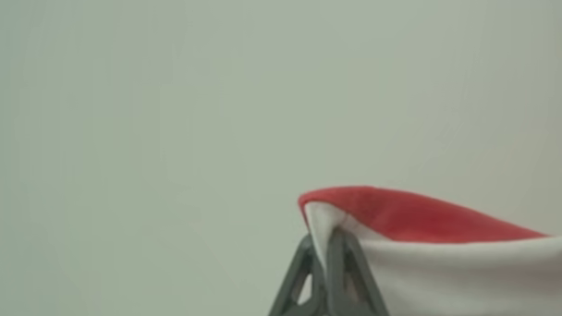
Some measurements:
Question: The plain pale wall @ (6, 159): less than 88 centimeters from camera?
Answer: yes

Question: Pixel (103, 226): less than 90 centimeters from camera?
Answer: yes

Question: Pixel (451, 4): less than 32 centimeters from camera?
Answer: no

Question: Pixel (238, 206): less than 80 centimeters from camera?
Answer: yes

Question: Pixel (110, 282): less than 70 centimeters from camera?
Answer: yes

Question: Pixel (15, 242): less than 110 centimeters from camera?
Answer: yes

